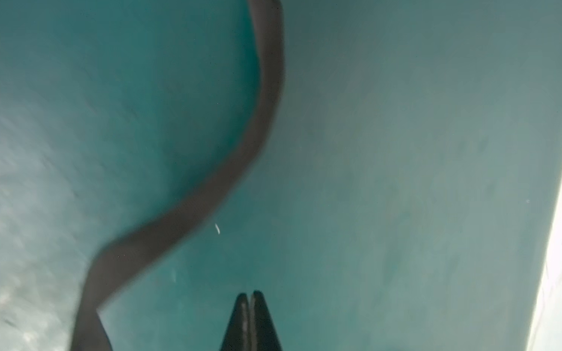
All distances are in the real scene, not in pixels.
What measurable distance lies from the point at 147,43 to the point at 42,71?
1.67 inches

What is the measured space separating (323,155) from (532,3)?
0.813 ft

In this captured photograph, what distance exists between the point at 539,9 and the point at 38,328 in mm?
431

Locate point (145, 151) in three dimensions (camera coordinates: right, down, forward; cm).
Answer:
(-6.5, -1.1, 11.4)

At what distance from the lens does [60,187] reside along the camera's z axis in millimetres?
99

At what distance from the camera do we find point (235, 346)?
0.07 m

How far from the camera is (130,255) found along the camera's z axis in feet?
0.39

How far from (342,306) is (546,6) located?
0.32 meters

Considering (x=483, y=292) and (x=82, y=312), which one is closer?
(x=82, y=312)

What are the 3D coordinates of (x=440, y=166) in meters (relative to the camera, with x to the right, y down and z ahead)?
(0.133, -0.008, 0.233)

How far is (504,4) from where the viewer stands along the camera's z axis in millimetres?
230

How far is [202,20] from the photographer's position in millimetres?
115

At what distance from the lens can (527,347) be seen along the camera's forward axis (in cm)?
44.2

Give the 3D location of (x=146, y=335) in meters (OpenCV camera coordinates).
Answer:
(-0.074, 0.082, 0.132)

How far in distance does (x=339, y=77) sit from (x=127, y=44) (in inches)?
4.71

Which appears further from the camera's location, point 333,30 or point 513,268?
point 513,268

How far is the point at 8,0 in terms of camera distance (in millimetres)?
80

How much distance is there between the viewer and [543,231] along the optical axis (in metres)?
0.38

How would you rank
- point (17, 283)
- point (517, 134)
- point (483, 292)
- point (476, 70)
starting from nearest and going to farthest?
1. point (17, 283)
2. point (476, 70)
3. point (517, 134)
4. point (483, 292)

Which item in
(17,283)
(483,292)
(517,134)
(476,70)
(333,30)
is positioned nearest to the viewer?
(17,283)

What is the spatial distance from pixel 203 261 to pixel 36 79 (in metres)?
0.11

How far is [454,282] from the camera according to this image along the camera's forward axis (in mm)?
288

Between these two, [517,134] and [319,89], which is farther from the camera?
[517,134]
